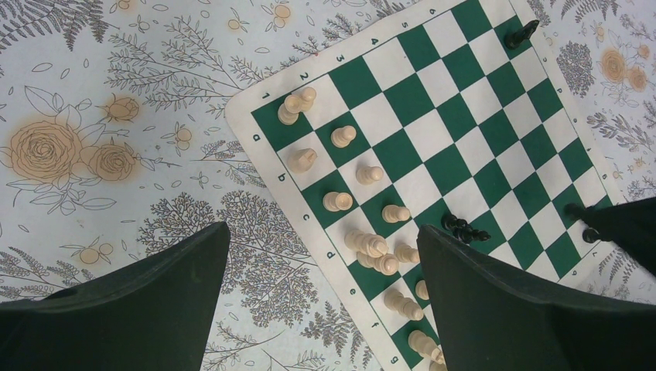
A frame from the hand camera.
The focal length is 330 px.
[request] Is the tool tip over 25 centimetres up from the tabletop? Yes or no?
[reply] No
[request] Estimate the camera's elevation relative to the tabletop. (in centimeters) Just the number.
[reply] 26.7
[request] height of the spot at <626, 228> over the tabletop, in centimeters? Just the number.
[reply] 9.1
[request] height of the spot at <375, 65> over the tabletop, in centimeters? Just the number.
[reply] 0.0
